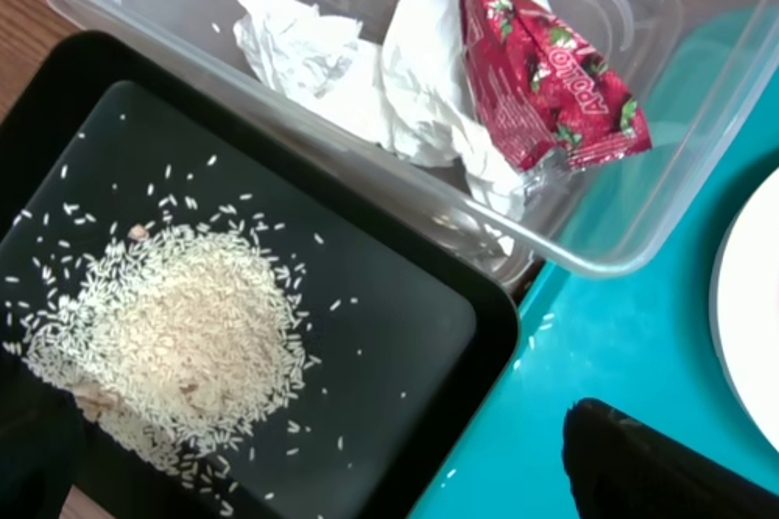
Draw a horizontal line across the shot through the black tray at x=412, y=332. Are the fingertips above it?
no
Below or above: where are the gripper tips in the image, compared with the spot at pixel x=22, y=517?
above
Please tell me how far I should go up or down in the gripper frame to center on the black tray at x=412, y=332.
down 8.8 cm
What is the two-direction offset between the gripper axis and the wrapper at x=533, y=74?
right 8.7 cm, then up 4.1 cm
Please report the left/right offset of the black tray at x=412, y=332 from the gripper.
right 4.5 cm
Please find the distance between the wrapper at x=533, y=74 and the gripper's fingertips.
17.8 cm
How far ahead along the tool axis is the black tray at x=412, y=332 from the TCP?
14.5 cm
